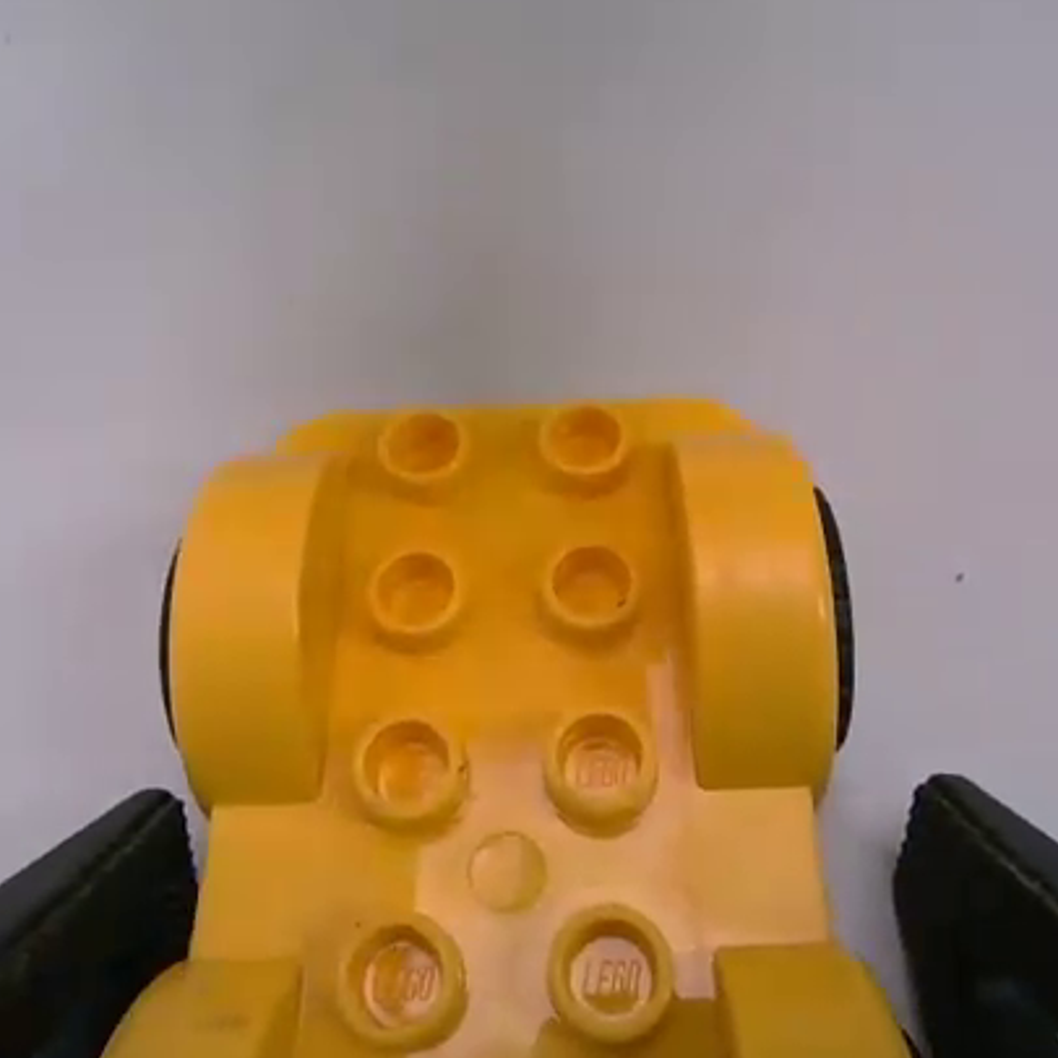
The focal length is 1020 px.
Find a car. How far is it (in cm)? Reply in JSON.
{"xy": [501, 710], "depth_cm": 8.1}
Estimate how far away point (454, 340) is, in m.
0.139
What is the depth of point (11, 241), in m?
0.154
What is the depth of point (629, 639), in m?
0.083
